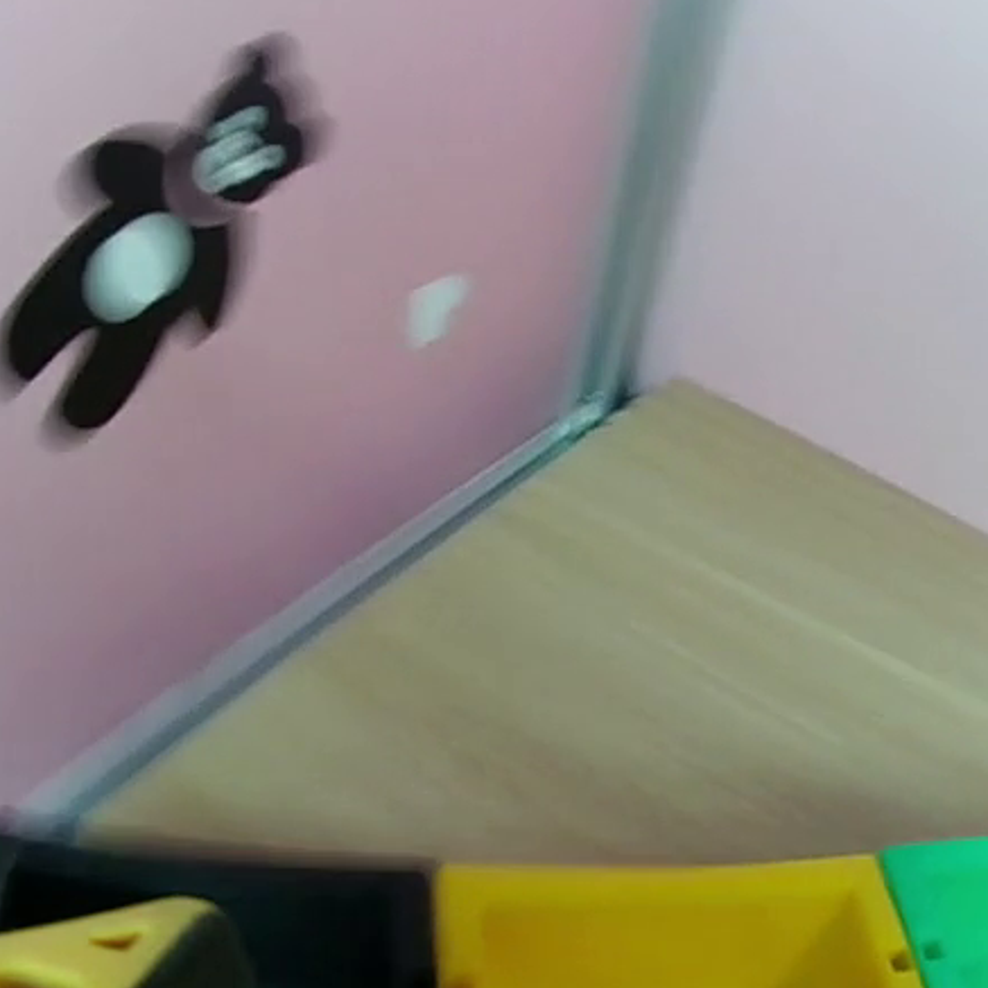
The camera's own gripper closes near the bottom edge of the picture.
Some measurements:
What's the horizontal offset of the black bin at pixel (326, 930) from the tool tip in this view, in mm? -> left 82 mm
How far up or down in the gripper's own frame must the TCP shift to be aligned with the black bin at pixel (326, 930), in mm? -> down 111 mm
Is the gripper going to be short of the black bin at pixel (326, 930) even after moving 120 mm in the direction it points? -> no
